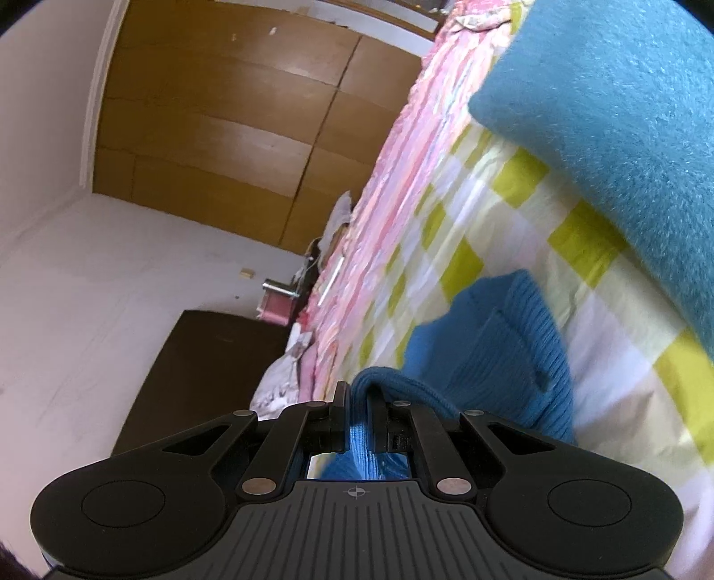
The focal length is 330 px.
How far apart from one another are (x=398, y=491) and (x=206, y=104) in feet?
8.044

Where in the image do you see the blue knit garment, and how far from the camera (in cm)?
[491,352], 19.0 cm

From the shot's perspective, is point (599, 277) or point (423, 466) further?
point (599, 277)

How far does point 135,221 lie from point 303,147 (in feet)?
4.530

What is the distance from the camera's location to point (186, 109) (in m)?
1.776

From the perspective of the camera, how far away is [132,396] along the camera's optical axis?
3.882 ft

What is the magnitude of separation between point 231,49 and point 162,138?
820 mm

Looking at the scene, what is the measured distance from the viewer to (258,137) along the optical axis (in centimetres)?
194.8

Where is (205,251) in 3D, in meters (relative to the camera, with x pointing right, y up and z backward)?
(-1.056, 0.392, -2.118)

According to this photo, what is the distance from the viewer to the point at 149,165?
2006mm

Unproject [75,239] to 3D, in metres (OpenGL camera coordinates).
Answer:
(-1.958, 0.478, -1.644)

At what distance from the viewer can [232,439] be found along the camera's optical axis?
2.79 inches

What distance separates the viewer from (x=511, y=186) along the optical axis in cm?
24.9

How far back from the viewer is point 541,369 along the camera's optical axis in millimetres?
152

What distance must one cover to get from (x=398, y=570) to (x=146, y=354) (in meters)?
1.696

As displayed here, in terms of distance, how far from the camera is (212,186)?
2.148 meters

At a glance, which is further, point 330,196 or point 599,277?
point 330,196

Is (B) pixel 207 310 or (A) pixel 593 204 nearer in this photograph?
(A) pixel 593 204
